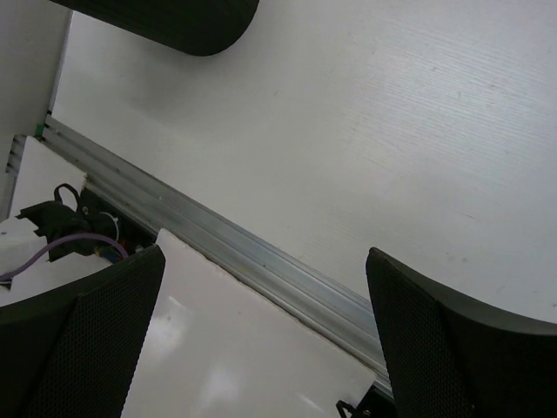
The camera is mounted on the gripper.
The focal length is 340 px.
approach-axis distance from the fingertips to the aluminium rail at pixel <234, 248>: 215 millimetres
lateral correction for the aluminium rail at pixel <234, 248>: left
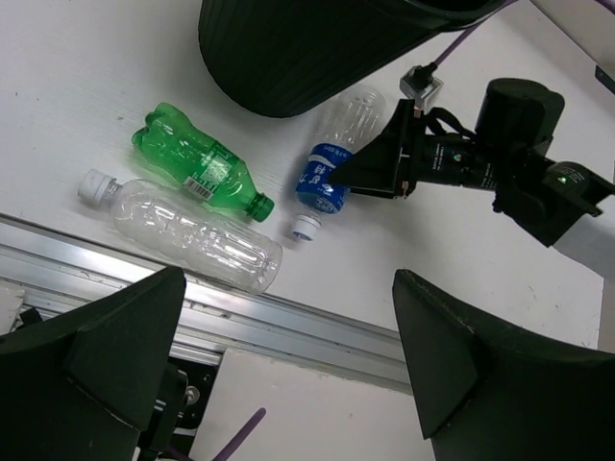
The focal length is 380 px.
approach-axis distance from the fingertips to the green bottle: 210 millimetres
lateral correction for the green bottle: left
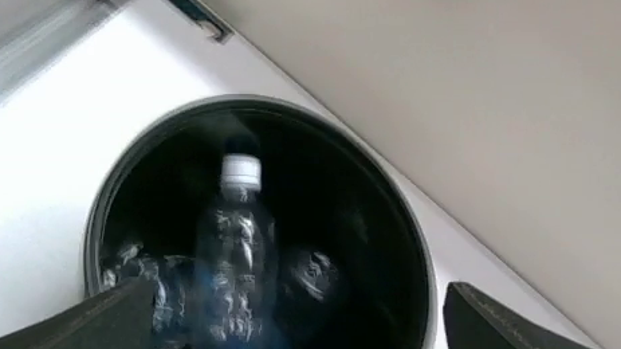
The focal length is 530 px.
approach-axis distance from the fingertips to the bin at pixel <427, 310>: 114 millimetres
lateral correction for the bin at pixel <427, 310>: right
